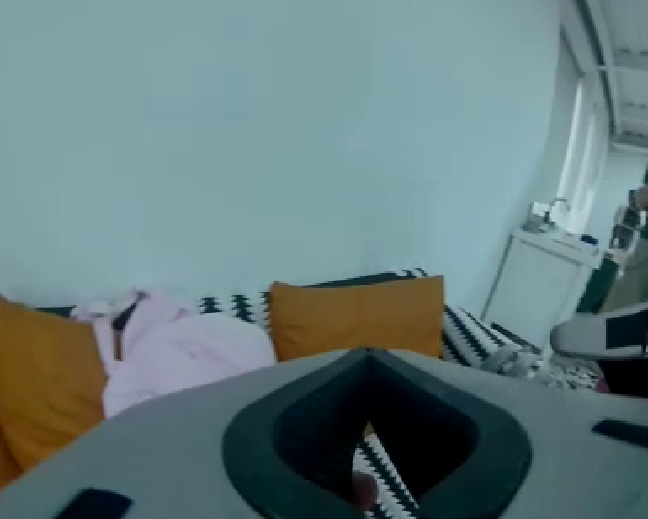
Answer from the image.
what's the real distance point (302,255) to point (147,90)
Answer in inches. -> roughly 18.7 inches
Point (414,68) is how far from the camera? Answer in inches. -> roughly 21.4 inches
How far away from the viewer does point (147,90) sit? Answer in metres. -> roughly 0.345 metres
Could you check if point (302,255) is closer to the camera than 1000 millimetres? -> yes
